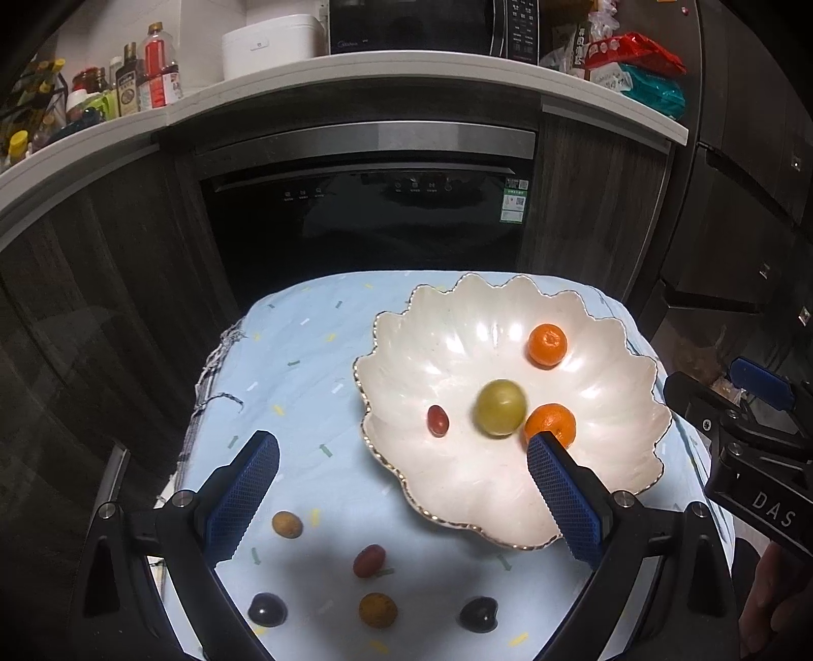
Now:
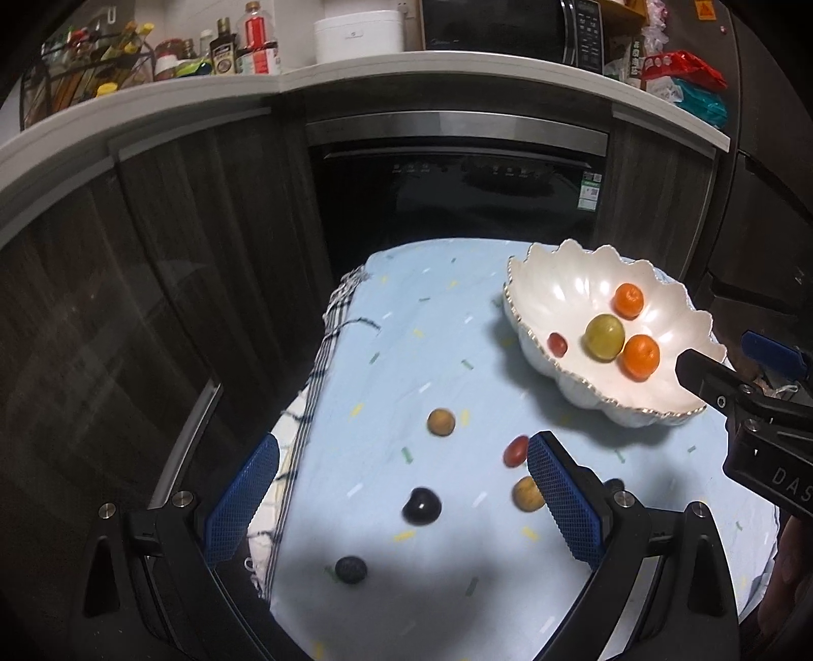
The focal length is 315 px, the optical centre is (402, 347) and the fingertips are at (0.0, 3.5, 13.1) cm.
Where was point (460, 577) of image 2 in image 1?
out of view
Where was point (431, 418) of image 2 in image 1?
[274, 522]
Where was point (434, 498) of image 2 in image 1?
[278, 604]
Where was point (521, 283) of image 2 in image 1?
[395, 344]
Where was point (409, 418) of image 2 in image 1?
[259, 516]
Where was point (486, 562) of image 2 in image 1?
out of view
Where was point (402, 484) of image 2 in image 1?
[248, 586]
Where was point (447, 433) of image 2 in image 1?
[294, 536]
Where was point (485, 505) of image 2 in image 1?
[331, 614]
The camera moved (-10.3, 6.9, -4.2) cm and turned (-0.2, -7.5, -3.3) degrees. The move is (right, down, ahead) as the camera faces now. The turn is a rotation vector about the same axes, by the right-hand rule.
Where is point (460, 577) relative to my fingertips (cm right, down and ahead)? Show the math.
In image 1: out of view, so can't triangulate
Depth ≈ 16.9 cm
Right of the camera ≈ 3.9 cm
Down from the camera ≈ 15.6 cm
Offset = (right, down, depth) − fingertips = (3.9, 15.6, 16.9) − (0.0, 3.5, 13.1) = (3.9, 12.1, 3.8) cm
Would closing now pinch that exact spot? no
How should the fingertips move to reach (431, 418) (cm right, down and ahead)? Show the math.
In image 1: (274, 522)
Lens distortion: too large to triangulate
Depth ≈ 25.2 cm
Right of the camera = (x − centre x) × depth ÷ focal length = (431 − 402) × 25.2 ÷ 315 = 2.3 cm
Down from the camera = (y − centre y) × depth ÷ focal length = (418 − 347) × 25.2 ÷ 315 = 5.7 cm
Offset = (right, down, depth) − fingertips = (2.3, 5.7, 25.2) − (0.0, 3.5, 13.1) = (2.3, 2.2, 12.1) cm
Would closing now pinch that exact spot? no
